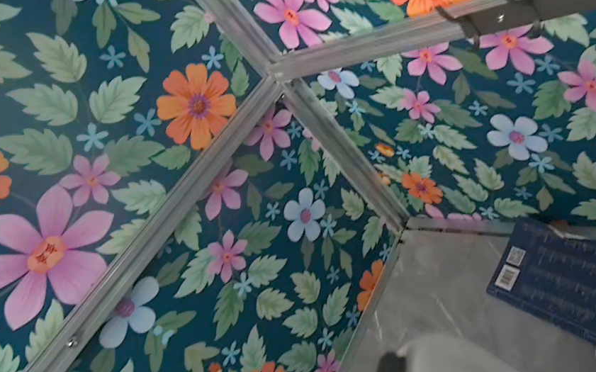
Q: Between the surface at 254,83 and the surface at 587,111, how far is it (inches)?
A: Best guess: 20.4 inches.
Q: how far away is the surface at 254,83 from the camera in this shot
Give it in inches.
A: 32.1 inches from the camera.
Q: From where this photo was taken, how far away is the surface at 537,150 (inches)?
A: Approximately 24.9 inches.
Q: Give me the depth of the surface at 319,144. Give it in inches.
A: The camera is 35.2 inches from the surface at 319,144.
